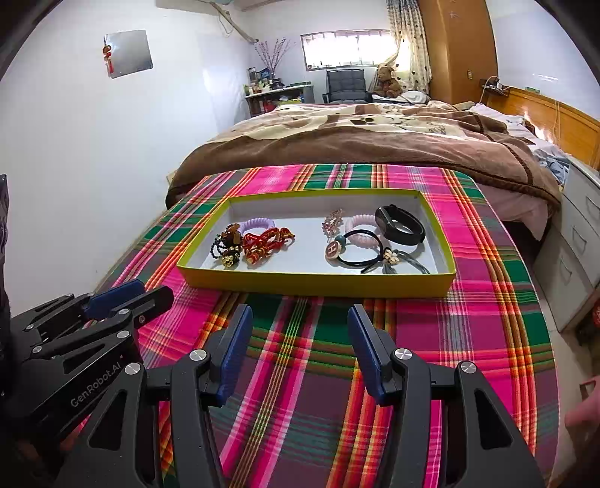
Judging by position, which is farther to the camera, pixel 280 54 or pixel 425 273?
pixel 280 54

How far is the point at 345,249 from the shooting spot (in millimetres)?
251

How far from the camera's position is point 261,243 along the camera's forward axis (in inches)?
10.23

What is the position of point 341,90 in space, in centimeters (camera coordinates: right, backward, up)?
(50.7, -220.0, 190.3)

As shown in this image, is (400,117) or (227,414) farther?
(400,117)

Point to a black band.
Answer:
(400,224)

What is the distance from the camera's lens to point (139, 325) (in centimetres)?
10.8

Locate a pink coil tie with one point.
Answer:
(361, 222)

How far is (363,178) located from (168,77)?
188.4 centimetres

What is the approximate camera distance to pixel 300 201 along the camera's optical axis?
0.314m

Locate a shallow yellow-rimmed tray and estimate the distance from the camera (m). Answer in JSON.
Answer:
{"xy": [315, 282], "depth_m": 0.197}

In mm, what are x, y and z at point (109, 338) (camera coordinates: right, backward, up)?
(-86, -74, -40)

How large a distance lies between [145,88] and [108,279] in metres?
1.641

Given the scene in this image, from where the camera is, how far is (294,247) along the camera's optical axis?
0.882 ft

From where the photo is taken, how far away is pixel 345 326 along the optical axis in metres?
0.184

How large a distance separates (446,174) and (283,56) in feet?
9.802

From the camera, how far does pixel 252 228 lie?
12.33 inches

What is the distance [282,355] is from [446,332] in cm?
14.0

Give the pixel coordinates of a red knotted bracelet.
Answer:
[264,240]

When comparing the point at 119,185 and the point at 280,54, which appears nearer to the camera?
the point at 119,185

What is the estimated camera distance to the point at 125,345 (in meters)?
0.074
